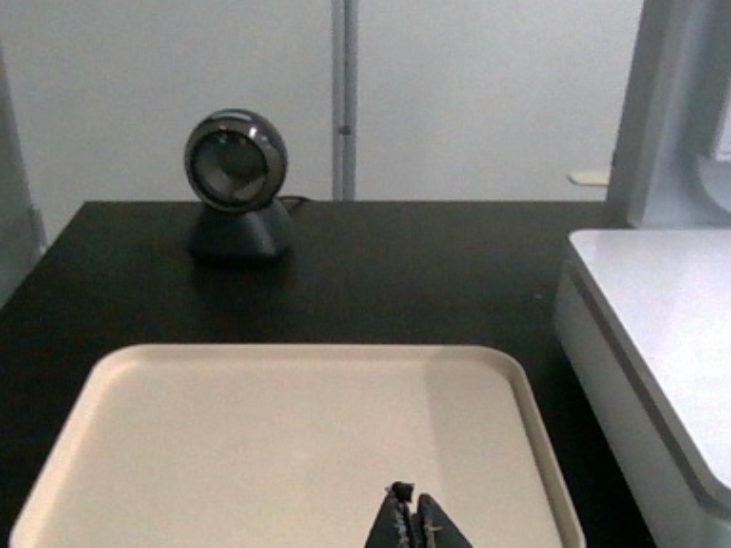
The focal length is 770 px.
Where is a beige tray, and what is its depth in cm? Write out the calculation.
Pixel: (212, 467)
Edge pixels: (47, 464), (559, 469)
Size in the image = √((559 − 47)² + (469 − 464)²) = 512 px
True size ≈ 30.2 cm
Distance = focal length × true size ÷ size in the image = 770 × 30.2 ÷ 512 = 45.4 cm
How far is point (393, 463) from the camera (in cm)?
46.9
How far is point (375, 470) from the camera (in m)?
0.463
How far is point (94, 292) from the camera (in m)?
0.664
